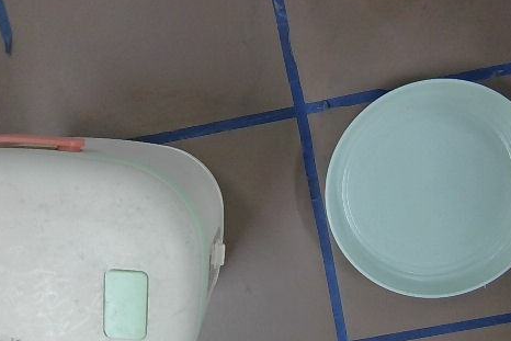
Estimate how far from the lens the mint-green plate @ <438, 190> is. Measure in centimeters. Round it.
Depth: 48 cm.
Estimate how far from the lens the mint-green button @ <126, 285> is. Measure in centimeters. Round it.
Depth: 31 cm.
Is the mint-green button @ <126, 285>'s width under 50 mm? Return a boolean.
True
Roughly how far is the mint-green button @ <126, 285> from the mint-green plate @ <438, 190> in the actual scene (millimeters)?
~295 mm
